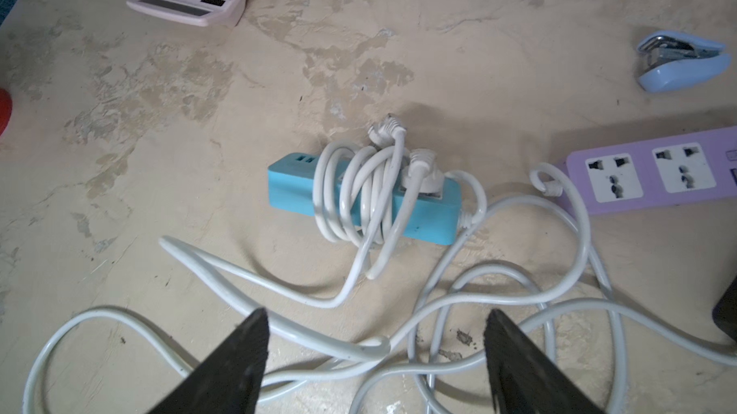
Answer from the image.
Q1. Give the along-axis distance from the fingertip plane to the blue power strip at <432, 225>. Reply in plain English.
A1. In the gripper's forward direction, the gap from the tips to the blue power strip at <432, 225> measures 10.5 cm.

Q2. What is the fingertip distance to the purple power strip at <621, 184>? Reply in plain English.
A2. Distance from the claw tips to the purple power strip at <621, 184> is estimated at 23.2 cm.

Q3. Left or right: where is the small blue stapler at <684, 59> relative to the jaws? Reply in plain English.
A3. The small blue stapler at <684, 59> lies to the gripper's right.

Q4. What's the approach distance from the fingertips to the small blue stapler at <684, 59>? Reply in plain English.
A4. Only counting the approach direction, the small blue stapler at <684, 59> is forward of the fingertip plane by 19.1 cm.

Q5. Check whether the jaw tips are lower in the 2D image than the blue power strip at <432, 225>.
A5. Yes.

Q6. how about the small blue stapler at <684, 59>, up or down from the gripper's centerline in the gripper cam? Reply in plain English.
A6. For the jaws to point directly at the small blue stapler at <684, 59>, the camera frame direction is up.

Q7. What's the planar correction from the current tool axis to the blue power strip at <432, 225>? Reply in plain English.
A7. The in-plane displacement from the gripper axis to the blue power strip at <432, 225> amounts to 3.9 cm to the right and 3.5 cm down.

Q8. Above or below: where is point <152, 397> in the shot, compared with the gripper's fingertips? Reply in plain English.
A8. Point <152, 397> appears below the gripper's fingertips in the shot.

